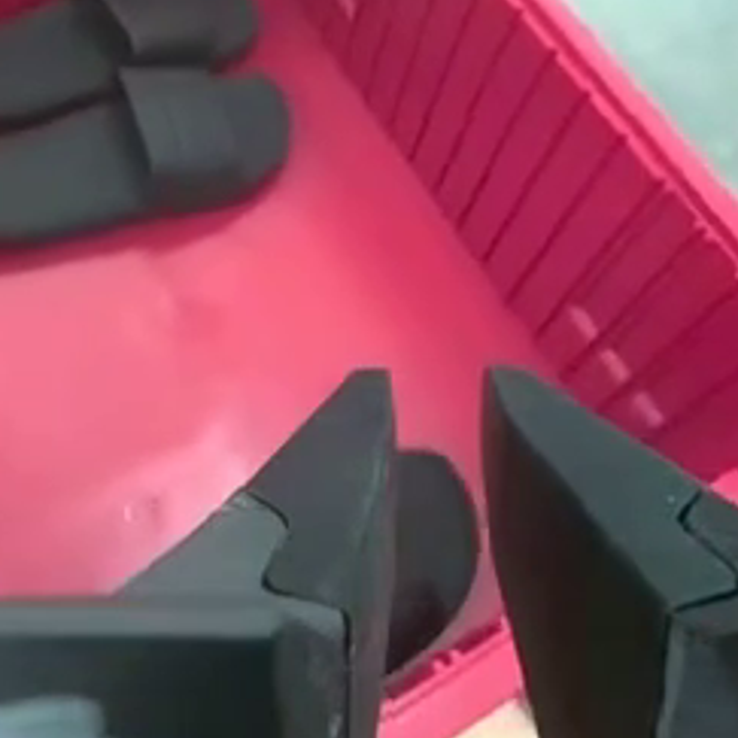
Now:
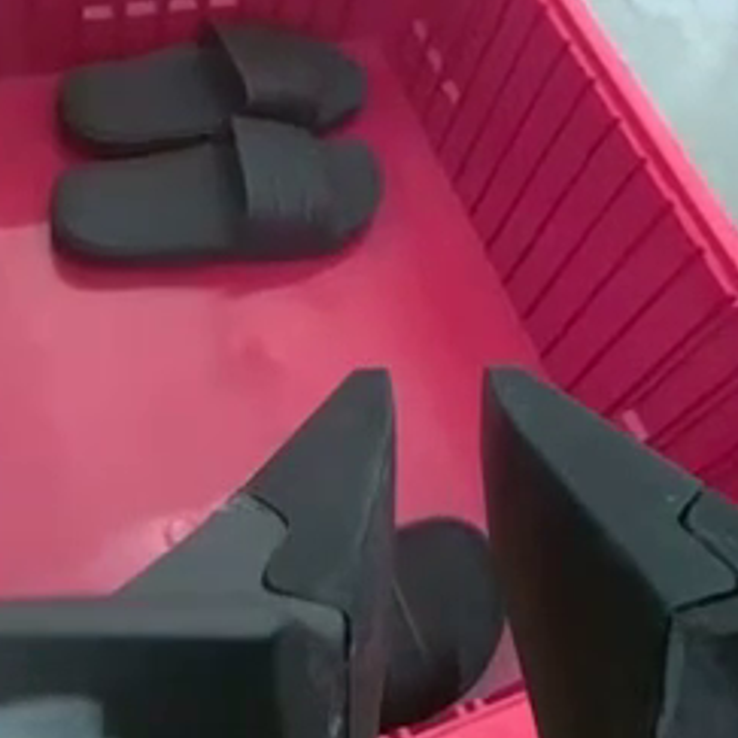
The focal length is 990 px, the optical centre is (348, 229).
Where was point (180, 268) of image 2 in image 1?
[93, 238]
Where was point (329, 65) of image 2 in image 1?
out of view
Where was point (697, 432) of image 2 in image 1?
[645, 323]
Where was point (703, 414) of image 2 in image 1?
[648, 303]
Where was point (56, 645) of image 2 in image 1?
on the gripper
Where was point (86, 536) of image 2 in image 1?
[39, 534]
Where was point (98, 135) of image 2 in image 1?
out of view
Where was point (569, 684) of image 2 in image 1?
on the gripper
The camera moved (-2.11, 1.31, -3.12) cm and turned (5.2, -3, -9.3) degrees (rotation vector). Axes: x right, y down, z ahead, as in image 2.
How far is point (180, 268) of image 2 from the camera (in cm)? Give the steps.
In image 1: (93, 238)
Lens distortion: small
With the camera's turn undone = (93, 238) rotated by (-5.2, 3, 9.3) degrees = (141, 290)
Disparity in x = 141 - 180 = -39 px
Pixels from centre = 141 - 348 = -207 px
Depth = (focal length × move right - pixels from centre × move ahead) / disparity = (990 × (-2.11) - (-207) × (-3.12)) / (-39) = (-2088.9 - 645.84) / (-39) = -2734.74 / (-39) = 70.1 cm
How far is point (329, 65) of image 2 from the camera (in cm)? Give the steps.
In image 1: out of view, so can't triangulate
Depth by eye ≈ 78.4 cm
